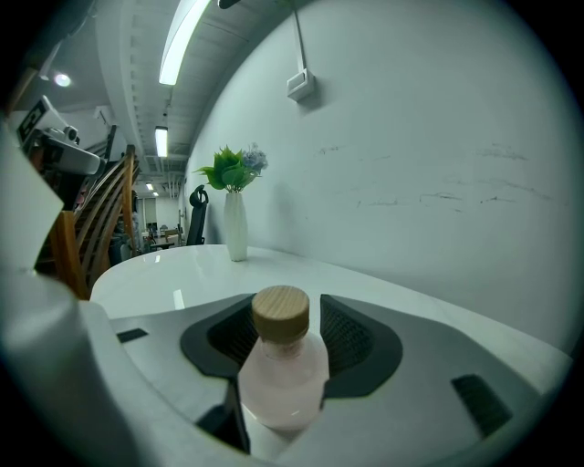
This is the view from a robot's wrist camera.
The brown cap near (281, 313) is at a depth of 73 millimeters.
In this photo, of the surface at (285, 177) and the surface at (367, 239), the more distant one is the surface at (285, 177).
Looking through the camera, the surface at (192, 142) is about 2373 millimeters away.
